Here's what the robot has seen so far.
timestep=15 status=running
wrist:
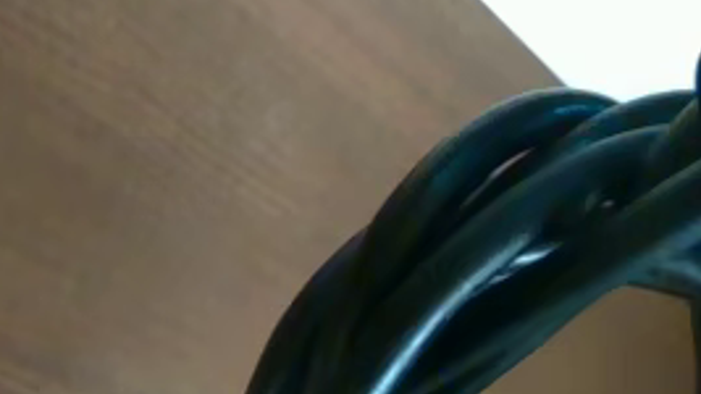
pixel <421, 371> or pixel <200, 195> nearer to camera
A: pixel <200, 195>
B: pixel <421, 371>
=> B
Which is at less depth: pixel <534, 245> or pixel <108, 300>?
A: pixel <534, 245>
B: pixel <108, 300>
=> A
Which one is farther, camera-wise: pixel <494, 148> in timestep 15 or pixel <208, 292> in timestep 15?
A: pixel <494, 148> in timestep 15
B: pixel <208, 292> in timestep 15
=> B
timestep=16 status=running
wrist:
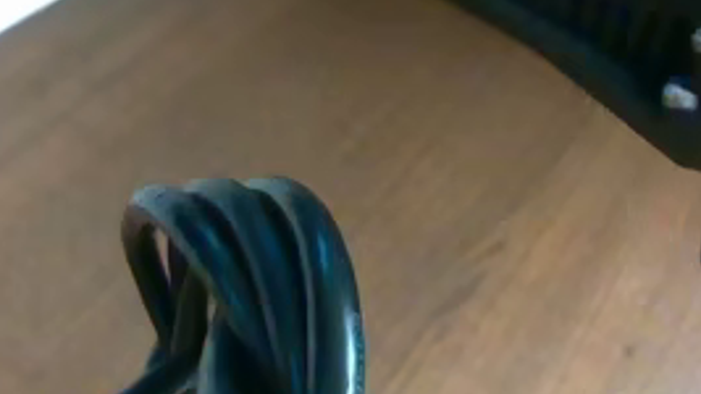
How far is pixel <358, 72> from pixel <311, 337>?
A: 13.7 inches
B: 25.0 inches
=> B
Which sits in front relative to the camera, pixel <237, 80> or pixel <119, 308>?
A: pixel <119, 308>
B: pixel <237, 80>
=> A
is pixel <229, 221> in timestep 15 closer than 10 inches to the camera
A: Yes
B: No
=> B
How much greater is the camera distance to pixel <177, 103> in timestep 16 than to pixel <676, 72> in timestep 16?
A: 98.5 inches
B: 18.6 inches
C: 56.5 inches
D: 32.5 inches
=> B
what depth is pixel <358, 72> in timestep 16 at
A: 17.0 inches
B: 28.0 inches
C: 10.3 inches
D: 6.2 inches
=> B
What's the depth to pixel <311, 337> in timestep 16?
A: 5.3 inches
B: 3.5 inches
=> B
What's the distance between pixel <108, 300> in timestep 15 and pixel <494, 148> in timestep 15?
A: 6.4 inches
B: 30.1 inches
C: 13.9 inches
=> C
